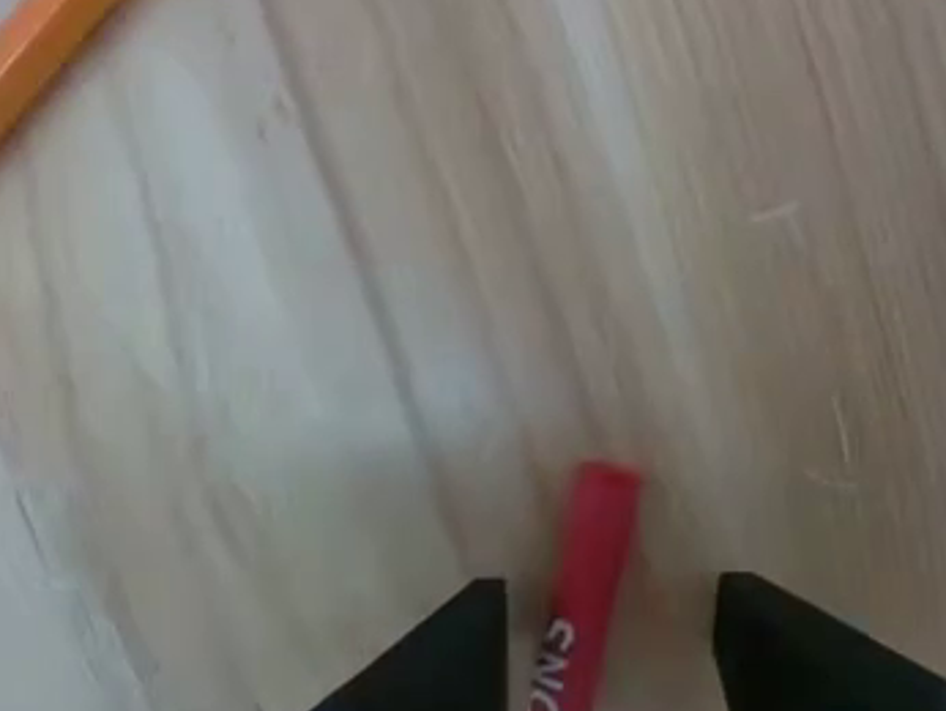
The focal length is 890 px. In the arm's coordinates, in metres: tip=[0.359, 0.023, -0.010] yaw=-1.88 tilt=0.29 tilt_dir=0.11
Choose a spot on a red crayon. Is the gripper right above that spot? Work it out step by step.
Red crayon: at (556, 674)
Spot straight below the gripper: (610, 614)
Offset right in the image: about -0.006 m
Offset up in the image: about -0.006 m
Image right, in the arm's axes = (cos(yaw), sin(yaw)) = (cos(-1.88), sin(-1.88)) = (-0.304, -0.953)
Image up, in the arm's axes = (-sin(yaw), cos(yaw)) = (0.953, -0.304)
Move = offset right * image right + offset up * image up = -0.006 * (-0.304, -0.953) + (-0.006) * (0.953, -0.304) = (-0.004, 0.008) m
Goal = tip + move = (0.359, 0.023) + (-0.004, 0.008) = (0.355, 0.031) m
Distance to move = sqrt((-0.004)^2 + 0.008^2) = 0.009 m
Lined up (within 0.02 m)? 0.009 < 0.02, so yes
